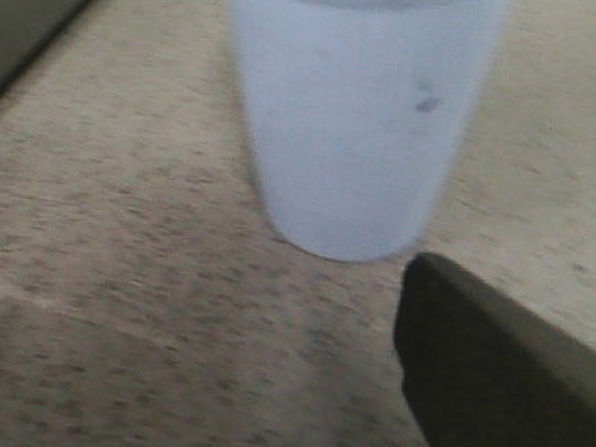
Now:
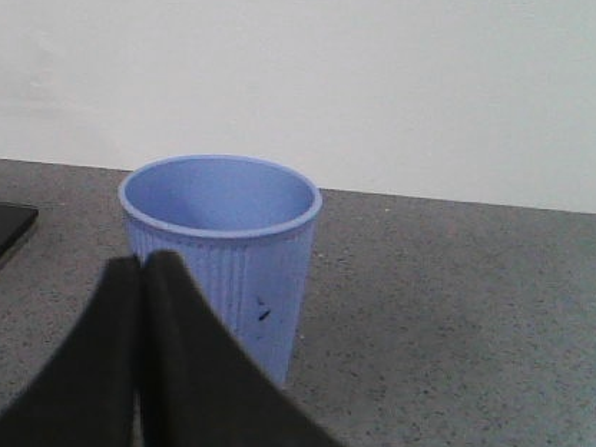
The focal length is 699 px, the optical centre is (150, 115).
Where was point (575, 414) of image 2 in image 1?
out of view
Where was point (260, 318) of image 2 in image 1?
[419, 107]
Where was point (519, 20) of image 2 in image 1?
out of view
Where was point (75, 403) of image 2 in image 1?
on the gripper
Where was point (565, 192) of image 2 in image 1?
out of view
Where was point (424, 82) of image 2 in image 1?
out of view
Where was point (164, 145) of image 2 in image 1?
out of view
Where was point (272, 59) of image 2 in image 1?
out of view
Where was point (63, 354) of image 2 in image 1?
on the gripper
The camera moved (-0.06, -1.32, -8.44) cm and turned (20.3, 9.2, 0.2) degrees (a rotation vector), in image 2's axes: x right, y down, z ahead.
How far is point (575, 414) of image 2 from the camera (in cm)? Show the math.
In image 1: out of view, so can't triangulate
Depth by eye ≈ 31.5 cm
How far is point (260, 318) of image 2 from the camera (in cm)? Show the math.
In image 1: (419, 107)
Lens distortion: small
With the camera's turn undone = (419, 107) rotated by (-20.3, -9.2, -0.2) degrees = (308, 358)
Disparity in x = 308 - 260 = 48 px
Pixels from centre = 308 - 150 = 158 px
Depth = (focal length * move right - pixels from centre * move ahead) / disparity = (699 * (-0.06) - 158 * (-8.44)) / 48 = (-41.94 - (-1333.52)) / 48 = 1291.58 / 48 = 26.9 cm
